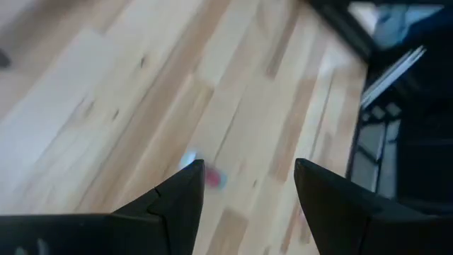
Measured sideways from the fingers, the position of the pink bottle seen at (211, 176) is 3.4 centimeters to the left.
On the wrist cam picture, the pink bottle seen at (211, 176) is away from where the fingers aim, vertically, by 10.9 centimeters down.
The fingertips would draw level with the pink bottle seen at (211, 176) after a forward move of 17.1 centimeters.
